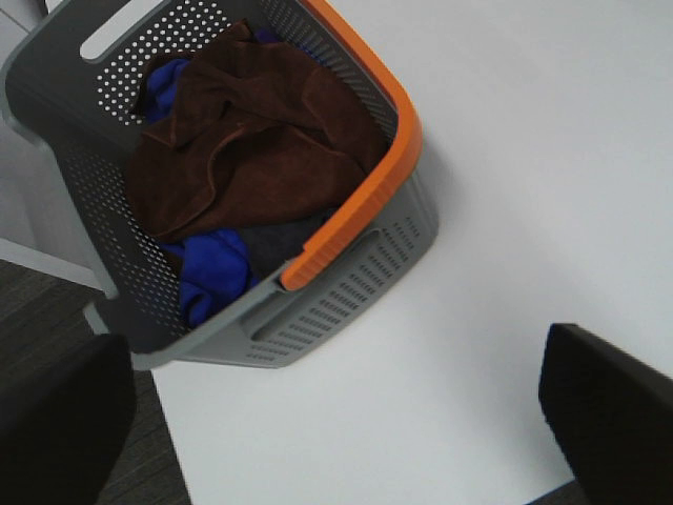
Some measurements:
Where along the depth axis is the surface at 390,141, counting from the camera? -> About 47.6 centimeters.
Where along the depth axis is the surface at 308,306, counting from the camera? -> About 37.8 centimeters.
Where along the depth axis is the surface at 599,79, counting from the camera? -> About 49.3 centimeters.
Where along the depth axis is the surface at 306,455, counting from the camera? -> About 47.0 centimeters.
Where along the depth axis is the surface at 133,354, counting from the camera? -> About 33.4 centimeters.
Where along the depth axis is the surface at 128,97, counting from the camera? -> About 58.6 centimeters.
